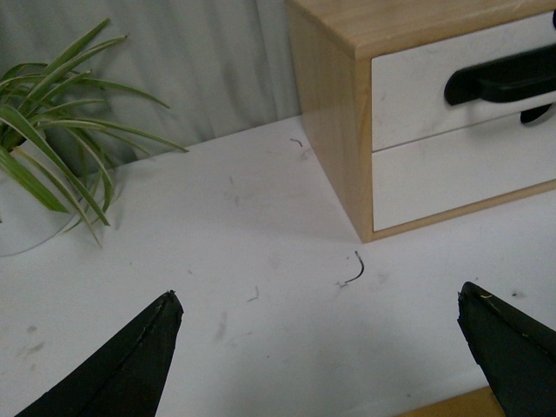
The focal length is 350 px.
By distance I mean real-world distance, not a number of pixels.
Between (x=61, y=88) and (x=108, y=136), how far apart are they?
11.2cm

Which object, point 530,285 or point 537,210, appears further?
point 537,210

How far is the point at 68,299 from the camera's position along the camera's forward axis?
1.286 ft

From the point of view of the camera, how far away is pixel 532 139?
0.324 meters

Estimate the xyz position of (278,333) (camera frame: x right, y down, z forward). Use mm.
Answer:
(0, 109, 314)

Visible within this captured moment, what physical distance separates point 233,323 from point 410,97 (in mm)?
250

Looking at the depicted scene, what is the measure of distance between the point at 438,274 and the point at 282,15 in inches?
15.86

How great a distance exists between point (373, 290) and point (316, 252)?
0.248ft

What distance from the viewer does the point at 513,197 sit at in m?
0.376

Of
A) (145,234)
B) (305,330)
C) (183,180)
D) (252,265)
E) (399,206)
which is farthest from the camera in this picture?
(183,180)

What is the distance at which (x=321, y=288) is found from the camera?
0.341 metres

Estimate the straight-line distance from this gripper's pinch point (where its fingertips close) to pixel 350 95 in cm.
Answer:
20.8

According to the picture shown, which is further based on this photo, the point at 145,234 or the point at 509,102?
the point at 145,234

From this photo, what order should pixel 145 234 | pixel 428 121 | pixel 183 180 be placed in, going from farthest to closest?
1. pixel 183 180
2. pixel 145 234
3. pixel 428 121

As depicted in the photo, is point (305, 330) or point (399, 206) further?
point (399, 206)

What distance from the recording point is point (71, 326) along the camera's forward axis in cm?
36.2

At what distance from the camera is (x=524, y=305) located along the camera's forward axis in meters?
0.289

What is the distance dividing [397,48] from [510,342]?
0.713 ft

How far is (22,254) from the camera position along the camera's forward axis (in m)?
0.464

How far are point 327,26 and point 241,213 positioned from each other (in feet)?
0.801

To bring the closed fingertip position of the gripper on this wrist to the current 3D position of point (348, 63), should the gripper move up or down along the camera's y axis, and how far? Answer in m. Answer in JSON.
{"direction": "up", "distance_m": 0.131}

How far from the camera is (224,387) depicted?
0.285 meters

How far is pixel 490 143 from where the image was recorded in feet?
1.032

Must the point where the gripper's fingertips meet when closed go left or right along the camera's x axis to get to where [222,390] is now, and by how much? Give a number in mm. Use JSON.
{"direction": "left", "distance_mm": 54}

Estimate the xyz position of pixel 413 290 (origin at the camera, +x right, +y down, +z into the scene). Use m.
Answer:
(0.125, 0.071, 0.319)

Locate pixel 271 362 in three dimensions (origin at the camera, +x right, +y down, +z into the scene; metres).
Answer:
(-0.005, 0.127, 0.294)

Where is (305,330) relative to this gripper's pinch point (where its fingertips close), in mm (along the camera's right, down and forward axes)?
(16, 84, 209)
